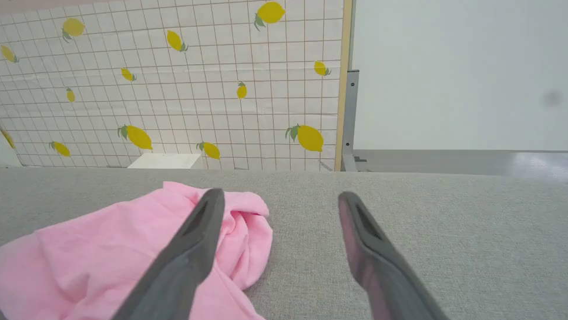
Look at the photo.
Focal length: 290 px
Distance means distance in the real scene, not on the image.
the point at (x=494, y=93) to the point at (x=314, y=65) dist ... 0.625 m
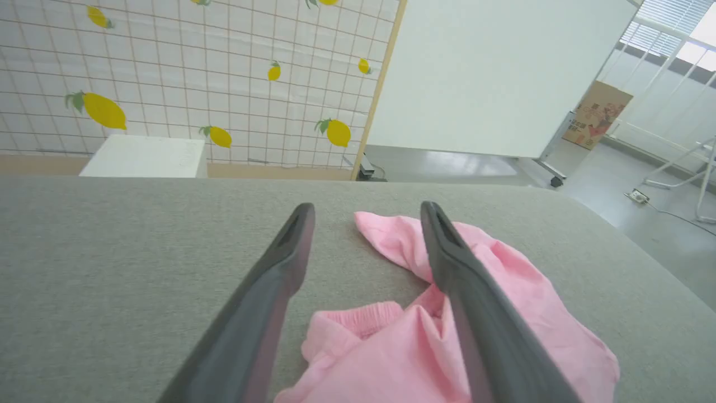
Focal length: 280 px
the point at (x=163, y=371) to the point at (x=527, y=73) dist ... 1.450 m
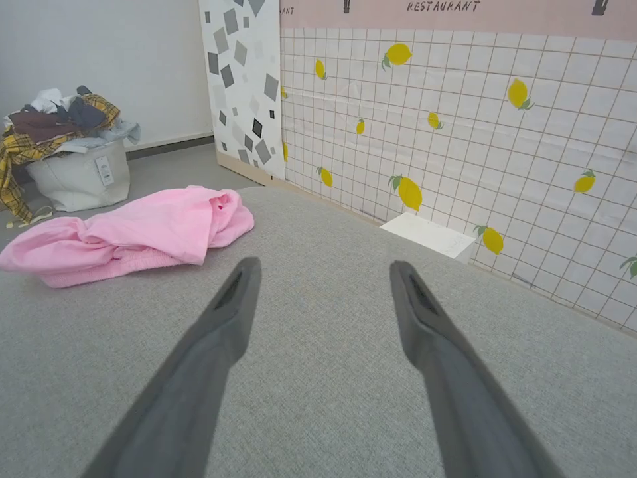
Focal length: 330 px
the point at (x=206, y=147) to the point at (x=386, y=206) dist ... 1.384 m
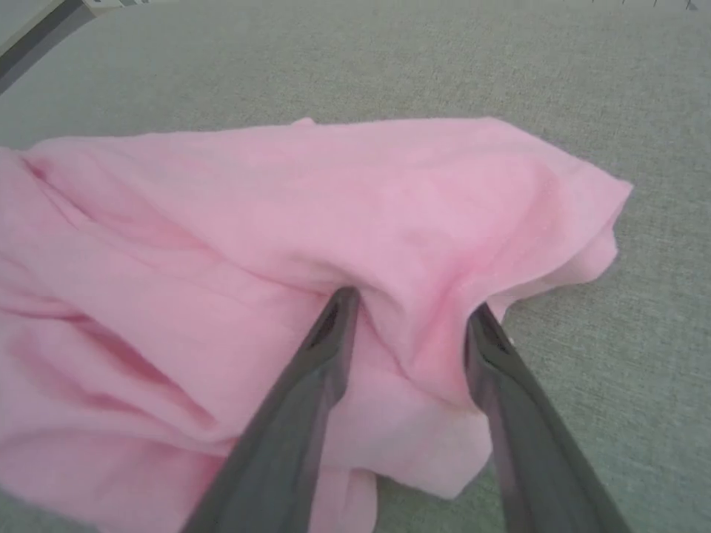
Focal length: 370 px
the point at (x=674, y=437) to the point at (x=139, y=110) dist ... 0.341 m
